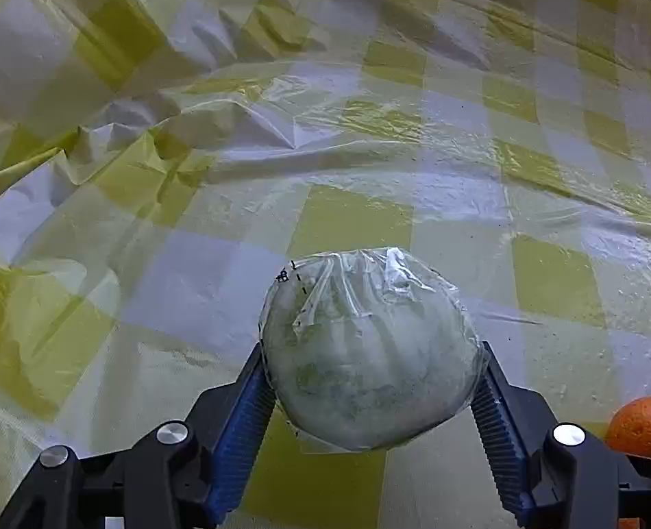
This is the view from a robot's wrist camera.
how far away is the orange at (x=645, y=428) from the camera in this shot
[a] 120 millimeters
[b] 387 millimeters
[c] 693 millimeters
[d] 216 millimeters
a
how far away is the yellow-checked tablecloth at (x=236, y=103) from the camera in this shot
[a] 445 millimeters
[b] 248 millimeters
b
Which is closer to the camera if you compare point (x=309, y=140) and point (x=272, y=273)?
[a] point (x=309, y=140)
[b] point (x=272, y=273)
b
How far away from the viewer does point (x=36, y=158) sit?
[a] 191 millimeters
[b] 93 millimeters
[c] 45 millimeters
a
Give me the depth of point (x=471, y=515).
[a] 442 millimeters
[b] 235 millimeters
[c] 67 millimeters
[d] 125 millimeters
d
